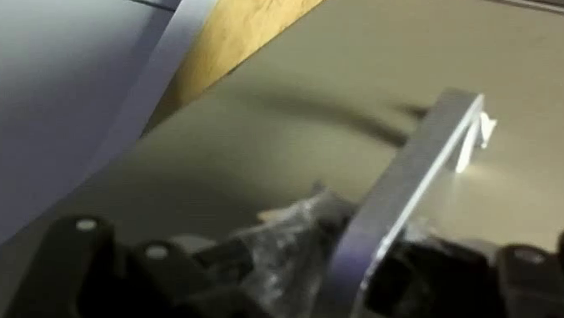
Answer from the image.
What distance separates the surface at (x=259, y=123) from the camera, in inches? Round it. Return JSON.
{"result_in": 9}
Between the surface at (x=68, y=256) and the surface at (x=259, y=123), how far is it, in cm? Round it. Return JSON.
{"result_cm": 13}
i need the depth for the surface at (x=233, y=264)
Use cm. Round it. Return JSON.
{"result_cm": 12}
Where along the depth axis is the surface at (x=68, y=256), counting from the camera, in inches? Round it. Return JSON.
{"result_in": 4}
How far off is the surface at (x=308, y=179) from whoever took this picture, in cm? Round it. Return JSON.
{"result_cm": 21}
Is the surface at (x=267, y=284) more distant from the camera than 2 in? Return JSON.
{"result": true}
